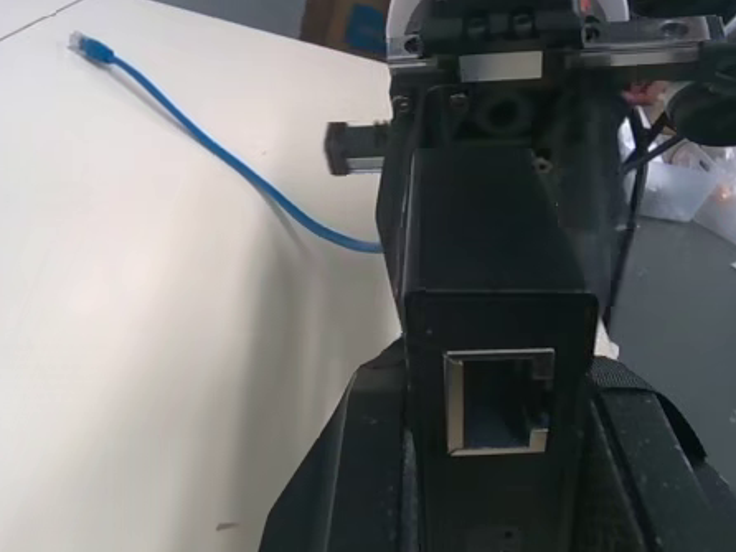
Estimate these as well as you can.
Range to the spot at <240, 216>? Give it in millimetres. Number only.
355
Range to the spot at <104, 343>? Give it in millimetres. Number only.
259
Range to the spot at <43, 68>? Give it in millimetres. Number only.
452
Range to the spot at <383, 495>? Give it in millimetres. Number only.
64
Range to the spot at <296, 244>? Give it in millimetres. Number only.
344
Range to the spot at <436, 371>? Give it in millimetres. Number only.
71
